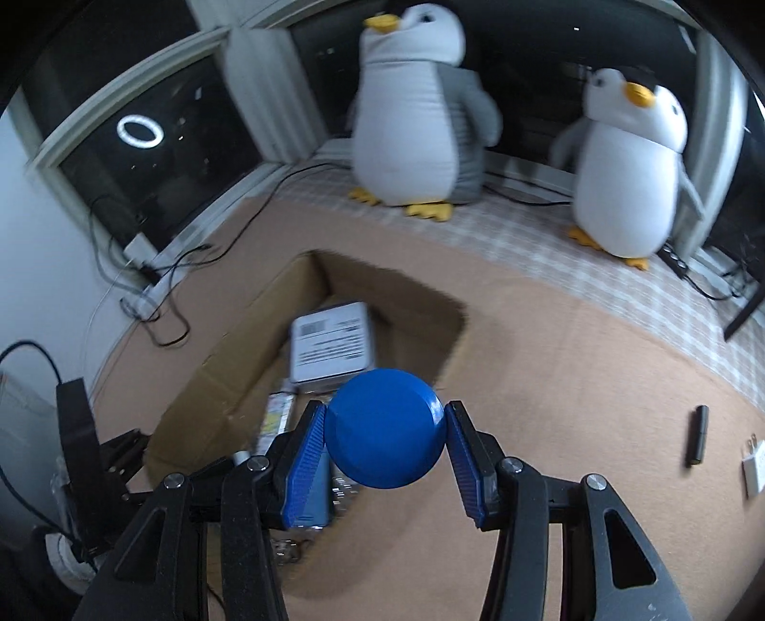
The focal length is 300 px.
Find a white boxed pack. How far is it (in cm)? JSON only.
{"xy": [333, 347], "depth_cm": 23.2}
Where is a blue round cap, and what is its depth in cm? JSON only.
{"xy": [383, 423], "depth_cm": 11.0}
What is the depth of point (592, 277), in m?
0.248
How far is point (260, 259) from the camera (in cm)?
37.9
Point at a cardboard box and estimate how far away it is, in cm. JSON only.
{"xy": [213, 419], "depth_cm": 24.2}
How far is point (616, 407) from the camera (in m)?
0.179
